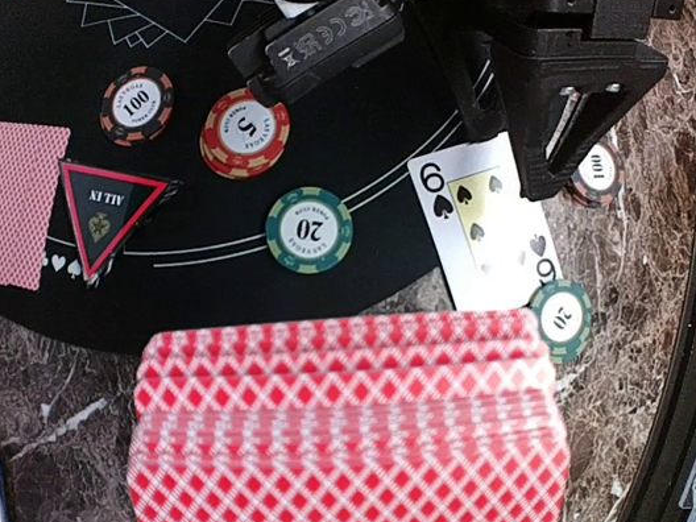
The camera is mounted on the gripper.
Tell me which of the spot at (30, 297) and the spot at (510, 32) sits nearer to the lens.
The spot at (510, 32).

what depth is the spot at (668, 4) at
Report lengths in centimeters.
10.1 cm.

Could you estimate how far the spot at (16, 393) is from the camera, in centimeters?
20.0 cm.

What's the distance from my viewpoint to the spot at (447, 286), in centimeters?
22.1 cm.

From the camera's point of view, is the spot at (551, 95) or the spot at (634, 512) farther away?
The spot at (634, 512).

